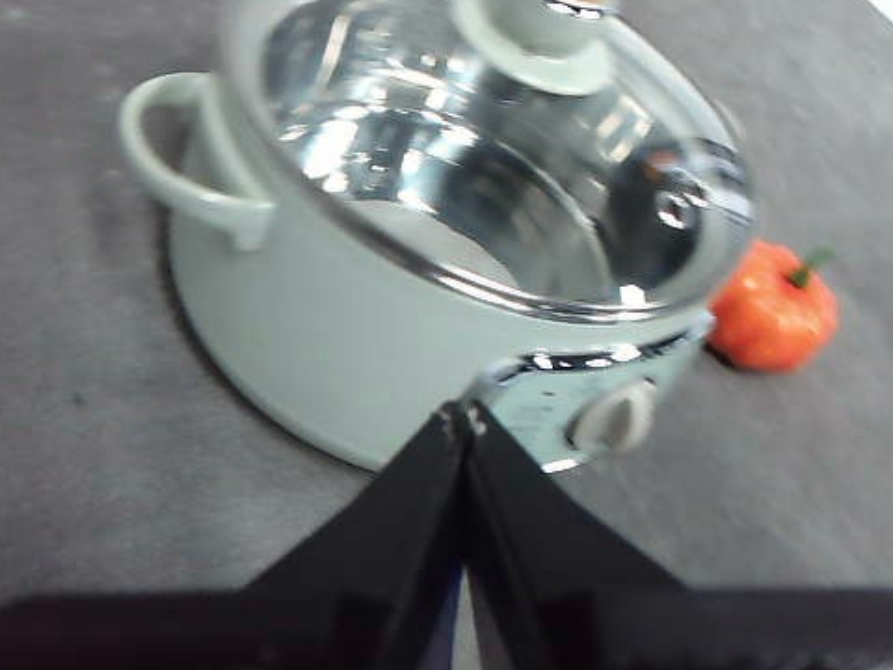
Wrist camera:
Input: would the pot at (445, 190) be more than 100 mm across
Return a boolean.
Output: true
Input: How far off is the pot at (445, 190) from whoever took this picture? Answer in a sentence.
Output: That's 487 mm.
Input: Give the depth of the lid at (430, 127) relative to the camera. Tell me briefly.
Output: 466 mm from the camera.
